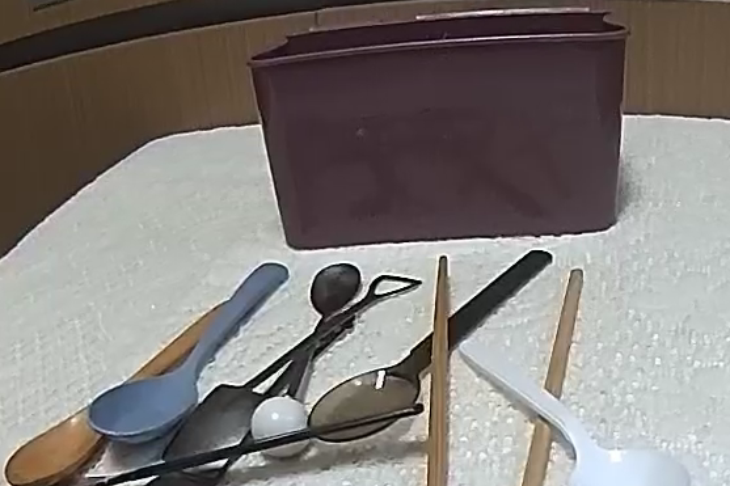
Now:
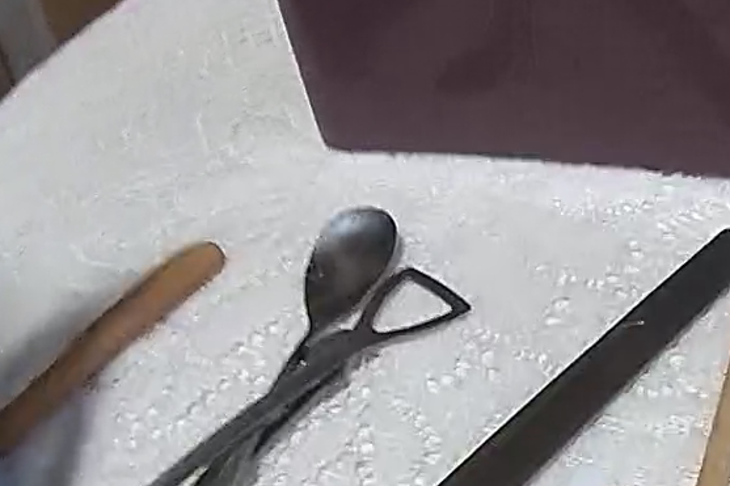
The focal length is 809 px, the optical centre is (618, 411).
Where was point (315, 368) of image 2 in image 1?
[337, 321]
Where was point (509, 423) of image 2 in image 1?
[442, 327]
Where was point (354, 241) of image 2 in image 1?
[336, 278]
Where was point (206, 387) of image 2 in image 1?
[268, 346]
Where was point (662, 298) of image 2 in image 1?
[503, 279]
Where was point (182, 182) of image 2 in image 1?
[203, 274]
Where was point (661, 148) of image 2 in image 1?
[489, 224]
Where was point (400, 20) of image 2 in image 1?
[346, 165]
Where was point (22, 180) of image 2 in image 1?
[66, 287]
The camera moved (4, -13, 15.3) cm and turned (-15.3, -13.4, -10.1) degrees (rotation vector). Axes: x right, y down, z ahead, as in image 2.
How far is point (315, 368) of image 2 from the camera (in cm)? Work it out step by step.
Same point in image 1: (337, 321)
Lens distortion: too large to triangulate
Depth by eye ≈ 17.5 cm
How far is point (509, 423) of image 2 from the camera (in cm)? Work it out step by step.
Same point in image 1: (442, 327)
Lens distortion: small
Corrected for the turn = (442, 327) rotated by (15.3, 13.4, 10.1) degrees = (667, 86)
Disparity in y = 86 − 423 = -337 px
Pixels from centre = 86 − 411 = -325 px
Depth = (focal length × move down − pixels from centre × move ahead) / disparity = (809 × (-13) − (-325) × 15.3) / (-337) = (-10517 − (-4972.5)) / (-337) = -5544.5 / (-337) = 16.5 cm
